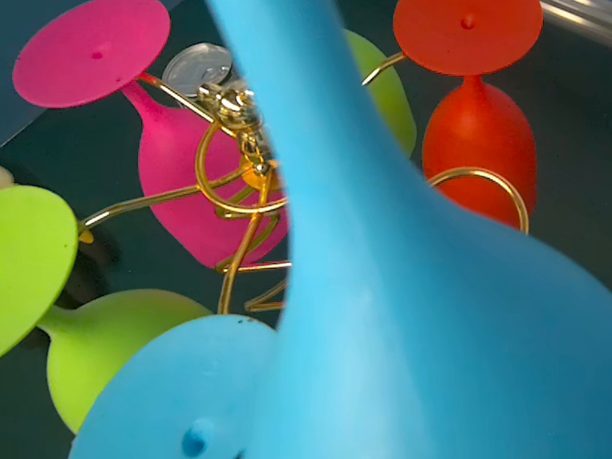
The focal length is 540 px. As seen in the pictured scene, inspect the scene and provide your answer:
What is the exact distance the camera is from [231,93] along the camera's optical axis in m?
0.241

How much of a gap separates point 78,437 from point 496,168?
0.221m

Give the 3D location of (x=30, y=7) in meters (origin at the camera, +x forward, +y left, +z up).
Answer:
(0.778, 0.322, 0.262)

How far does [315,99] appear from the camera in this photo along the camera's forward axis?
0.056 meters

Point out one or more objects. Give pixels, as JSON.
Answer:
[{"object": "wine glass", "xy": [463, 406]}]

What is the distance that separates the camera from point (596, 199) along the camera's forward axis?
0.495 m

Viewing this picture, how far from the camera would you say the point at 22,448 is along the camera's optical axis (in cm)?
59.1

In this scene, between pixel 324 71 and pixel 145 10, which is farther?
pixel 145 10

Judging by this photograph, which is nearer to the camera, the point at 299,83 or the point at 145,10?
the point at 299,83

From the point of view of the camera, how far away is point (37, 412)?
602 millimetres

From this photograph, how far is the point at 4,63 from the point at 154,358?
69.2 centimetres

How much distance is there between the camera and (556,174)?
521 mm

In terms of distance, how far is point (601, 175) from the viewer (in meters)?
0.502

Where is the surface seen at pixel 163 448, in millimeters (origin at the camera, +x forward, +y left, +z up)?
(211, 41, -63)

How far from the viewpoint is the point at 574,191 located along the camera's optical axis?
50.6 cm

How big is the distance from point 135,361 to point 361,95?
0.185m
